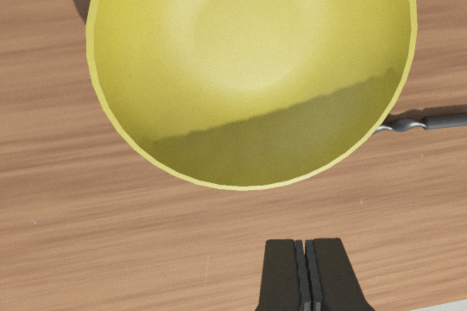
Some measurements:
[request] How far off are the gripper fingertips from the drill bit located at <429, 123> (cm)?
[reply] My estimate: 19.1 centimeters.
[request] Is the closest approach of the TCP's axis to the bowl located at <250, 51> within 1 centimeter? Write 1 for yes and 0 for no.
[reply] 0
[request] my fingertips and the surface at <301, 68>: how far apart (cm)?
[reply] I estimate 14.4 centimeters.
